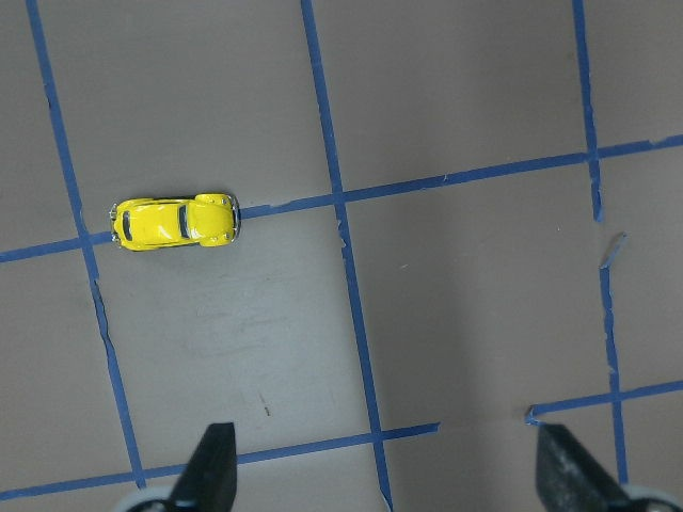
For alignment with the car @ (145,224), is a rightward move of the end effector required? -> no
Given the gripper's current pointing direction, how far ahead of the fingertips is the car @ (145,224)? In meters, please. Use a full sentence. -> For the fingertips to be even with the car @ (145,224), the arm must advance 0.276 m.
